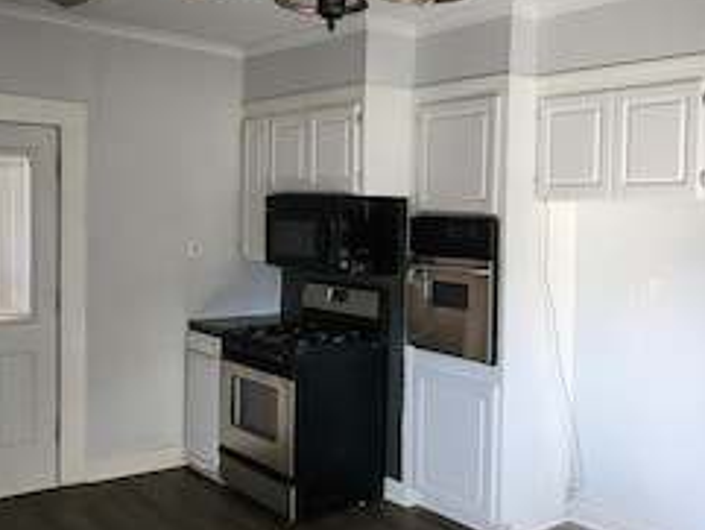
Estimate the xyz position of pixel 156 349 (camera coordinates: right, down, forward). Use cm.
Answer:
(-114, 49, 481)

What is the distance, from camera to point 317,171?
4.42 metres

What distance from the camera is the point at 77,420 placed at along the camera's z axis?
4.53 metres

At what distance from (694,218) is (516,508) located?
1603mm

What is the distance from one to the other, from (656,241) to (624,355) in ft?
1.90

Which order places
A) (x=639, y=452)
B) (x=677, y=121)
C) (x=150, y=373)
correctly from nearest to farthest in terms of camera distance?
1. (x=677, y=121)
2. (x=639, y=452)
3. (x=150, y=373)

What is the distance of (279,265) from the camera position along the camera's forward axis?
473 centimetres

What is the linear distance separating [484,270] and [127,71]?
7.62ft

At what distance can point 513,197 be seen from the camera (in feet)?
12.3

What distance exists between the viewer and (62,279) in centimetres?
444

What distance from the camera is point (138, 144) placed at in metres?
4.65

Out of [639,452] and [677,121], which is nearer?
[677,121]

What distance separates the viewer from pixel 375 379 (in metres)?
4.35

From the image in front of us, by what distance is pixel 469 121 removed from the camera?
12.8 feet

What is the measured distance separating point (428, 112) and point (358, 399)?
5.06ft

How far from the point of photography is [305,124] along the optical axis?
14.8 ft

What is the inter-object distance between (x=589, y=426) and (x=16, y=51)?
11.5 ft

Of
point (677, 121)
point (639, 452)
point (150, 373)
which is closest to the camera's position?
point (677, 121)

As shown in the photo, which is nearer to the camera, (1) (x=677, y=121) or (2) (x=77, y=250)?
(1) (x=677, y=121)

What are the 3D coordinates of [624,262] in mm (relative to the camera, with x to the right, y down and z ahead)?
(1306, -16, 3800)

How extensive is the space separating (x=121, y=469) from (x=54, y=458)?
39 centimetres

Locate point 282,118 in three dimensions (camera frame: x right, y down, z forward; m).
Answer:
(-0.40, -0.85, 4.69)
